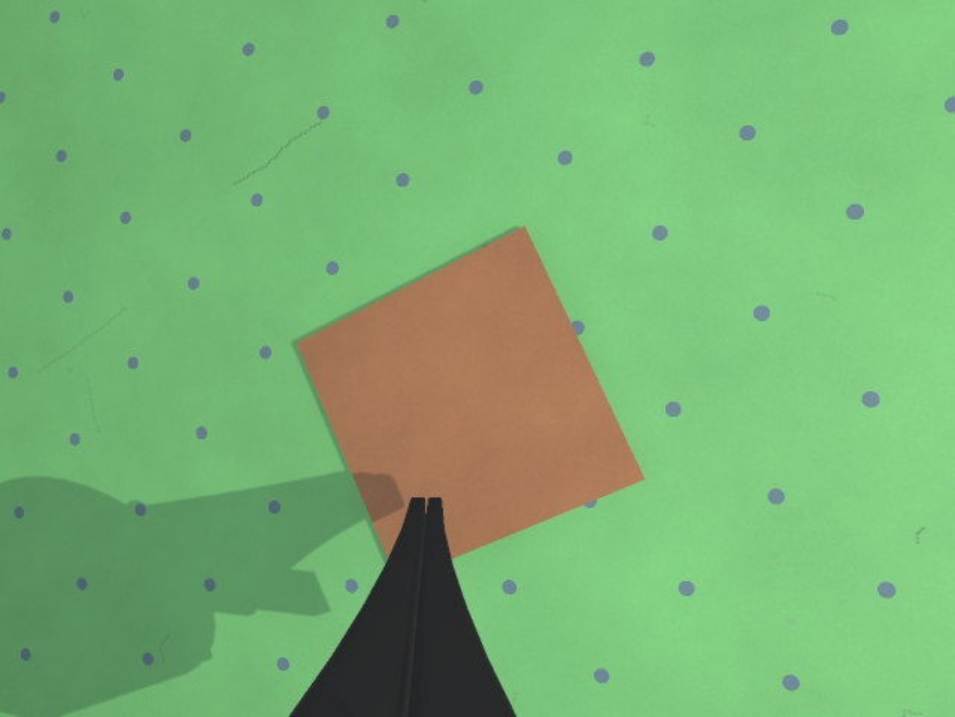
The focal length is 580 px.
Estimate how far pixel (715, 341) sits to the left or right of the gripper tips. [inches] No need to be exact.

3 inches to the right

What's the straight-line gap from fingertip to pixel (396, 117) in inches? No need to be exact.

5 inches

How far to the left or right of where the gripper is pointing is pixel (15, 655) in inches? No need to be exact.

6 inches to the left

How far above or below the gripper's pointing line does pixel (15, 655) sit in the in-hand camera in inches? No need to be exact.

3 inches down

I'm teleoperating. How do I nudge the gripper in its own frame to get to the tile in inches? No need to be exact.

0 inches to the right / 1 inch up / 1 inch forward

